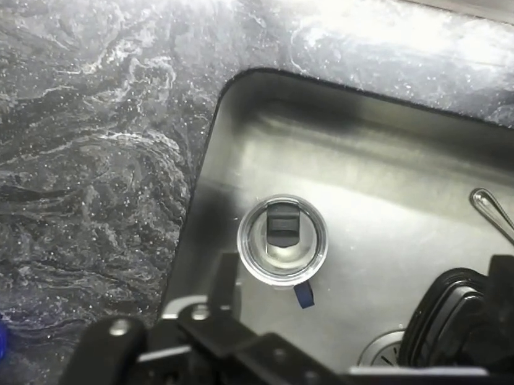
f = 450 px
Operator: 6.7 inches: is the mug at column 283, row 241 wider than that?
Robot: No.
Operator: How far into the scene is the mug at column 283, row 241, counting from the camera? I need it in inches. A rough figure will do. Just the number.
Robot: 17
